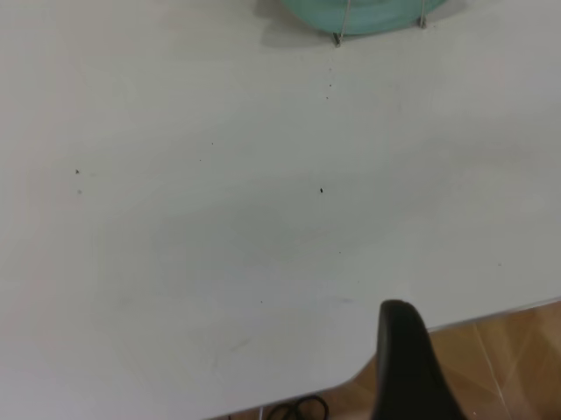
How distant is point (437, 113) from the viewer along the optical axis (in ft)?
1.577

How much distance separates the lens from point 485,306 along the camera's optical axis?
1.355 feet

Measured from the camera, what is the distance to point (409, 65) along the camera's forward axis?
0.503 meters

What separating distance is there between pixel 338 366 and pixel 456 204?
0.541 feet

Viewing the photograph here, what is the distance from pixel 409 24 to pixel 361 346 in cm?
31.3

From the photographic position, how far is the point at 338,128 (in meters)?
0.479

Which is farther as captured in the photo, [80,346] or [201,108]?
[201,108]

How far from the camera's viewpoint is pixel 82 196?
46.3 centimetres

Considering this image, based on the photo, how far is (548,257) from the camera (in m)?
0.426

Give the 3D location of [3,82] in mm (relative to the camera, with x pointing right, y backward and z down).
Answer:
(-267, -511, -126)

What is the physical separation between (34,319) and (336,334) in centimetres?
23.6

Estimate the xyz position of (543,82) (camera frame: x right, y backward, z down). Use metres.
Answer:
(0.231, -0.489, -0.121)

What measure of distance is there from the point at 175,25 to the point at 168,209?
0.644 feet

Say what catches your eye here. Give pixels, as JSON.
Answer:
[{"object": "wooden floor", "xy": [508, 351]}]

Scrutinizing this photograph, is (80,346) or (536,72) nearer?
(80,346)

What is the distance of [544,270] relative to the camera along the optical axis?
422 mm

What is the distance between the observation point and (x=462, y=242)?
433mm
